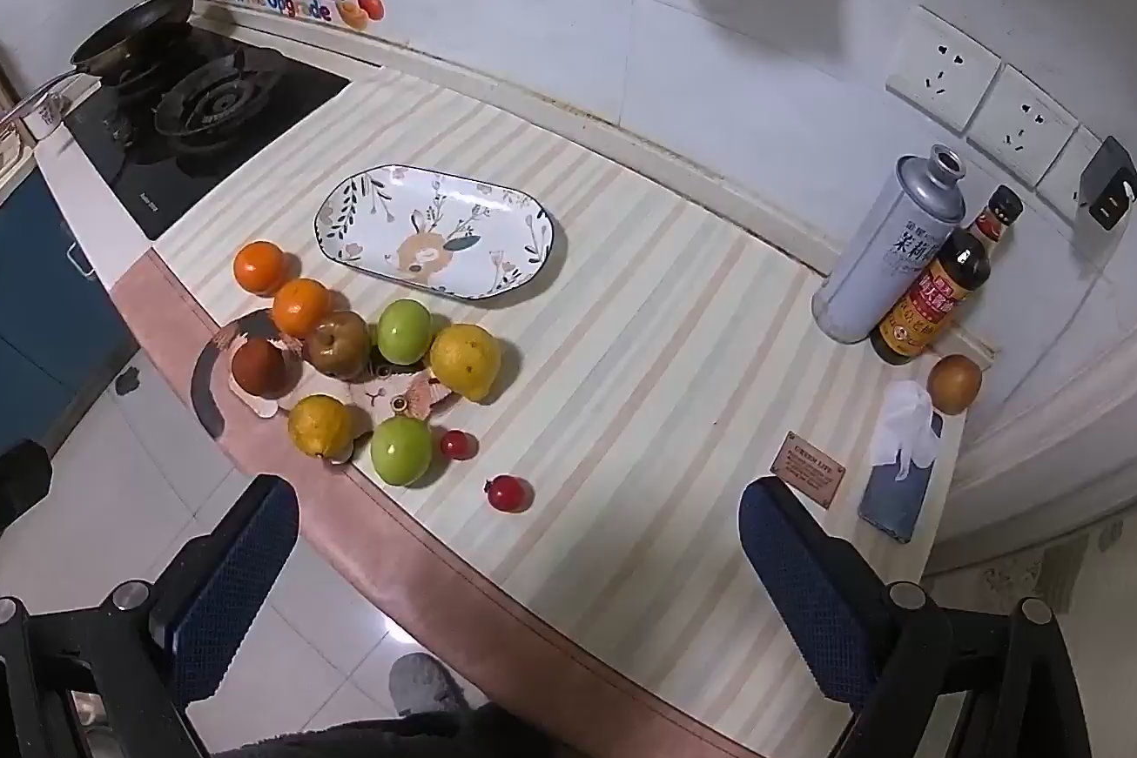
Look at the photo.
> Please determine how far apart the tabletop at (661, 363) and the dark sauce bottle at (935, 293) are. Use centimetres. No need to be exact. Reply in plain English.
About 30 cm apart.
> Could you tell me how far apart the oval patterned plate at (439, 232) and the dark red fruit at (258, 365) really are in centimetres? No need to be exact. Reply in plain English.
It comes to 25 cm.
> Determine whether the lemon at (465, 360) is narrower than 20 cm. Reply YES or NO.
YES
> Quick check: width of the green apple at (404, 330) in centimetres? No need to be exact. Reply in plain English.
Close to 5 cm.
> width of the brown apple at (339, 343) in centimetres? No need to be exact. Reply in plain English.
It measures about 6 cm.
